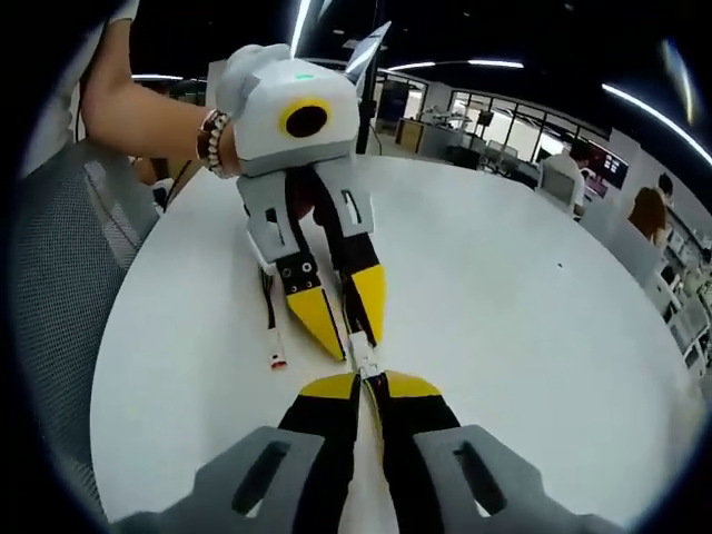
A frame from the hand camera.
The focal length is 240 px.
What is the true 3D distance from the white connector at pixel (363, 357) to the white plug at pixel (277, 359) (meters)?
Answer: Approximately 0.053 m.
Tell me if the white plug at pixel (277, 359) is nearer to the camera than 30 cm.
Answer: yep
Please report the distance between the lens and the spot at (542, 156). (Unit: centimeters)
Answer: About 310.9 cm.
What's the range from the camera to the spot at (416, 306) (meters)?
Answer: Roughly 0.186 m from the viewpoint.
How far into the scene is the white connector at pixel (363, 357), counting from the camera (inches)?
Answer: Maybe 5.3 in.
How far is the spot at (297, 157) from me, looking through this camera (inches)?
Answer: That's 5.1 in.
